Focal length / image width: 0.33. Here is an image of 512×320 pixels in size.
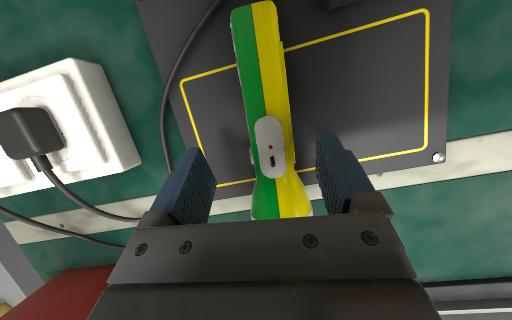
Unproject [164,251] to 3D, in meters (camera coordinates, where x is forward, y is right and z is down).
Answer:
(0.065, -0.033, 0.033)

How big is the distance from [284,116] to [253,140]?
0.029 meters

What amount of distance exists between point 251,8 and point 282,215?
0.481ft

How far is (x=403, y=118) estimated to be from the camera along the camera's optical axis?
6.45 inches

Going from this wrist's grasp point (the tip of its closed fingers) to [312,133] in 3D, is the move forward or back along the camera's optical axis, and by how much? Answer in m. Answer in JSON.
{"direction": "forward", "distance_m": 0.045}

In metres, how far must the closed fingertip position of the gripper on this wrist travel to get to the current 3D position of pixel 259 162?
0.012

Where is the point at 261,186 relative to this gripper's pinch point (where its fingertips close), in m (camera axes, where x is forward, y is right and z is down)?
(0.016, 0.001, 0.022)

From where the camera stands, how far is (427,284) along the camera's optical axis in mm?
217

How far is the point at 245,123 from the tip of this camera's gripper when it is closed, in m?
0.063

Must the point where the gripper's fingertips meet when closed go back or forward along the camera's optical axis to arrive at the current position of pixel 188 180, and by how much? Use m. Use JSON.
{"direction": "back", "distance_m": 0.026}

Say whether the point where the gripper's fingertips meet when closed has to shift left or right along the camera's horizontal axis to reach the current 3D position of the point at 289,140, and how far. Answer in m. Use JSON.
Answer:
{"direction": "right", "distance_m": 0.022}

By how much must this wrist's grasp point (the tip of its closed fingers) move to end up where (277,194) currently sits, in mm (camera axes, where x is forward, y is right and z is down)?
(13, 14, 28)

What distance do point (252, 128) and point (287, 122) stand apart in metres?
0.027

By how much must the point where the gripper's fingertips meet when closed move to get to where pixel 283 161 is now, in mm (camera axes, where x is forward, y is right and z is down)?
(7, 18, 1)

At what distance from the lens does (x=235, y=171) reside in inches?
7.74

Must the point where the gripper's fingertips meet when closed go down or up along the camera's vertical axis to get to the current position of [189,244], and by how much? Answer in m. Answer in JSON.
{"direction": "down", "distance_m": 0.030}

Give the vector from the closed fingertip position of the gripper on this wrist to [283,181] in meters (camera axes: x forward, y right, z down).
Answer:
(0.012, 0.019, 0.017)

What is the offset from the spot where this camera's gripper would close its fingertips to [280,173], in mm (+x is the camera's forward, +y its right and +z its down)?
(10, 16, 11)

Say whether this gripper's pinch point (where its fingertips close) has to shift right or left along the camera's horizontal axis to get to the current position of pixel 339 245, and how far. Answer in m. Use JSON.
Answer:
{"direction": "right", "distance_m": 0.022}

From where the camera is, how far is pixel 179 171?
10.7 centimetres
